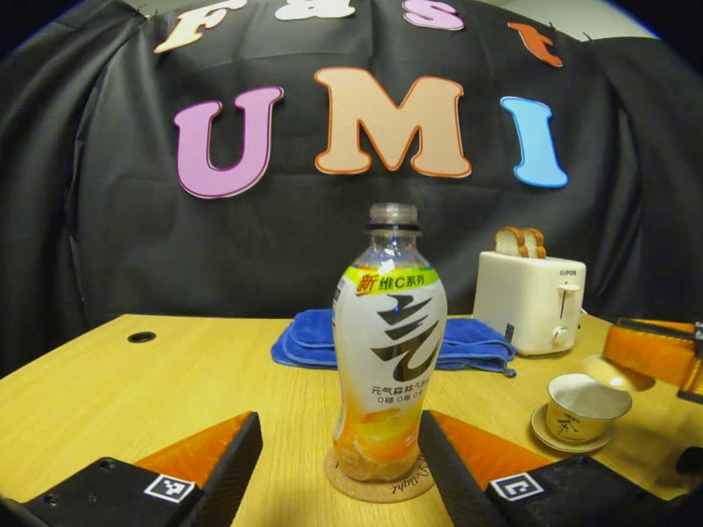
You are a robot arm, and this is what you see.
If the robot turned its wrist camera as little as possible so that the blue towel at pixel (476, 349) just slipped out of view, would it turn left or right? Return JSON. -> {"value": "left"}
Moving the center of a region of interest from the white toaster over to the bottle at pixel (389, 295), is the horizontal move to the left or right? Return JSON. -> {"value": "left"}
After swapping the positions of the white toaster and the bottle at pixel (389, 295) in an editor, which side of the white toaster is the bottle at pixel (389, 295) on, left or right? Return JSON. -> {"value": "right"}
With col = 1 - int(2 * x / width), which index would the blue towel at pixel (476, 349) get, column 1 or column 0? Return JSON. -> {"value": "column 0"}
